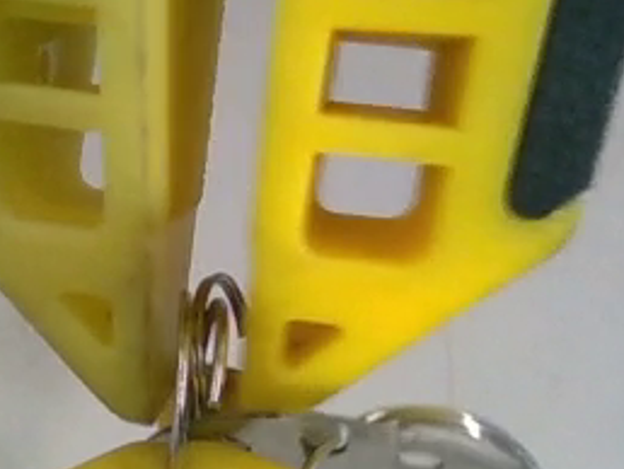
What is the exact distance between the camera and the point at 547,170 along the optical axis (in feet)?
0.26

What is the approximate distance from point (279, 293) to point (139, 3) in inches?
1.10

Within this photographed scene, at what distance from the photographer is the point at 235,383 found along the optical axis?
9.2cm

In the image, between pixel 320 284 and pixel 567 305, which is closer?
pixel 320 284

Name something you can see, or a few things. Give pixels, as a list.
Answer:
- small ring (214, 342)

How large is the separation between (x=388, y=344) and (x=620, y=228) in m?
0.26

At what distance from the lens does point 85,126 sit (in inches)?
3.14

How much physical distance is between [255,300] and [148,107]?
0.77 inches

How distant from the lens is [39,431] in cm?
27.4

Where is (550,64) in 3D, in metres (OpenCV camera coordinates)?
(0.018, -0.013, 0.074)

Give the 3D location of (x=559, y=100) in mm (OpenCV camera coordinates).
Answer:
(19, -10, 75)

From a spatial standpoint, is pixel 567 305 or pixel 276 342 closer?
pixel 276 342

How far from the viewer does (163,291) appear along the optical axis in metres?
0.09

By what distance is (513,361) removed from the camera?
0.974ft

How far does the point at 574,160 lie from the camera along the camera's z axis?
0.255 feet

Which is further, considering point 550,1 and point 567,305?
point 567,305

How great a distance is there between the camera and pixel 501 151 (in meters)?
0.08

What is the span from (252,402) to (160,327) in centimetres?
1.1
